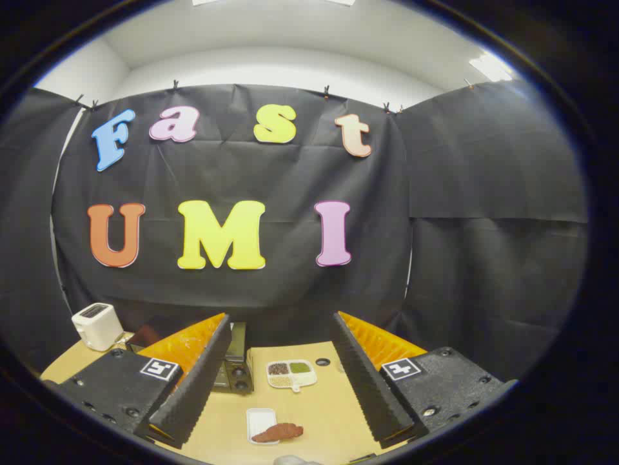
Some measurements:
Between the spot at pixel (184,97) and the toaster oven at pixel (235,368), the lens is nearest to the toaster oven at pixel (235,368).
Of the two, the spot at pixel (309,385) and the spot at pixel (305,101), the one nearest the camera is the spot at pixel (309,385).
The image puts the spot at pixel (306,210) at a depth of 33.2 in.
